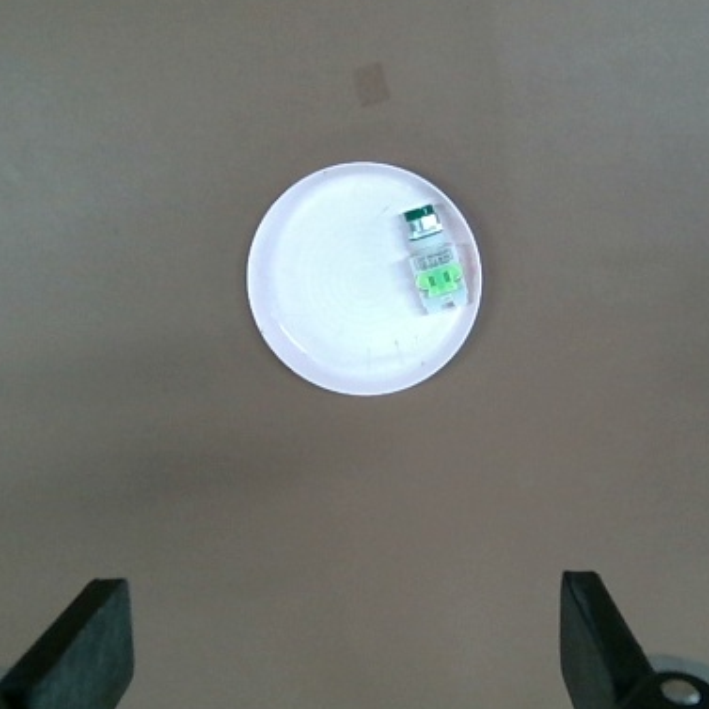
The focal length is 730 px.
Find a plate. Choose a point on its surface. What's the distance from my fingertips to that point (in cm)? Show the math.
Where the fingertips would meet: at (351, 590), depth: about 16.4 cm
Plate: at (335, 305), depth: about 58.8 cm
Ahead = object depth - fingertip depth = 58.8 - 16.4 = 42.4 cm
Right of the fingertips: about -3.9 cm
Down from the fingertips: about -6.9 cm
Distance = sqrt(ahead^2 + right^2 + down^2) = sqrt(42.4^2 + (-3.9)^2 + (-6.9)^2) = 43.1 cm
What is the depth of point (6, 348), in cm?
60.5
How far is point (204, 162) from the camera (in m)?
0.577
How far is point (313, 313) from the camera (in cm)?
58.9
